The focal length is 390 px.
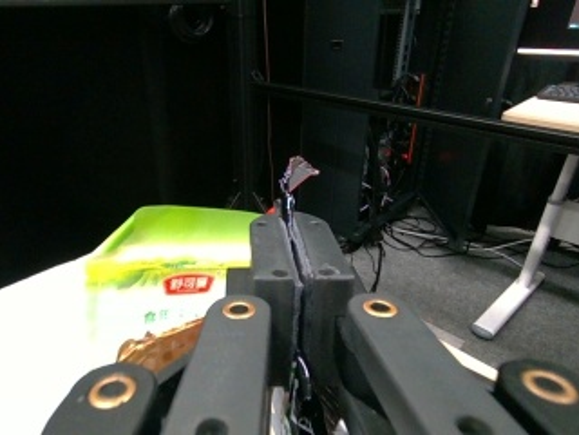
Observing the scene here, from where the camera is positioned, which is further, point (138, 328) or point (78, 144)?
point (78, 144)

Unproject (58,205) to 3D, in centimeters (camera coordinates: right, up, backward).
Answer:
(-73.1, 3.7, -118.0)

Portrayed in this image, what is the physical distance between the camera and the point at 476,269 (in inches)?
67.86

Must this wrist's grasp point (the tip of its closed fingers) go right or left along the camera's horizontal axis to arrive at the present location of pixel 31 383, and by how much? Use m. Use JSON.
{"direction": "left", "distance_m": 0.257}

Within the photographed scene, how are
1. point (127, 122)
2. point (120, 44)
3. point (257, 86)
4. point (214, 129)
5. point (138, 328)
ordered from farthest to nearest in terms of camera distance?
point (214, 129) > point (257, 86) > point (127, 122) > point (120, 44) > point (138, 328)

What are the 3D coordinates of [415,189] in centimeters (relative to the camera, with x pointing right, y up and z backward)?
(63.5, 14.4, -207.7)

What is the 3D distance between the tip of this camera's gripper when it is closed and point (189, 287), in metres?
0.214

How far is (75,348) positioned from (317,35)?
142.3 centimetres

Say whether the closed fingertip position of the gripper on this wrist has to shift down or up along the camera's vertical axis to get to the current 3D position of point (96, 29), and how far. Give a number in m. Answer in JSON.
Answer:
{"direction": "up", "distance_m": 0.558}

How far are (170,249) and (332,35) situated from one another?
4.673 ft

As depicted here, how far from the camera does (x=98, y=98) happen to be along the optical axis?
116.5 cm

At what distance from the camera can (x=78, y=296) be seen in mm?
490

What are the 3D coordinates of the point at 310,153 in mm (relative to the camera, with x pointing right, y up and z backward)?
(85, 278, -1721)

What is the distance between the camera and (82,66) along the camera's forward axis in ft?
3.610

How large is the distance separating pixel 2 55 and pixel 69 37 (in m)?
0.185

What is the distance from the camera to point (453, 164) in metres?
1.692

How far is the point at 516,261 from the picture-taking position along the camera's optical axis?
1.759m

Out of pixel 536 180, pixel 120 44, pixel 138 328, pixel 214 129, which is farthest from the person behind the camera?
pixel 536 180

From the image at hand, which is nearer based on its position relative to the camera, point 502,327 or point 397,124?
point 502,327

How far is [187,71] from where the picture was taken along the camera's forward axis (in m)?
1.357

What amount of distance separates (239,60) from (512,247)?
1.404 metres

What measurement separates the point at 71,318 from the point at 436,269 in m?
1.537

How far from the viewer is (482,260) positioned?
1.779 meters

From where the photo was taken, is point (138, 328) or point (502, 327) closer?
point (138, 328)

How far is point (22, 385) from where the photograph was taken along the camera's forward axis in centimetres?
36.8

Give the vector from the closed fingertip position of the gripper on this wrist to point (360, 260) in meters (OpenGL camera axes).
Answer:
(0.306, -0.178, -1.629)

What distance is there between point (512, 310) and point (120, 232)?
1529 mm
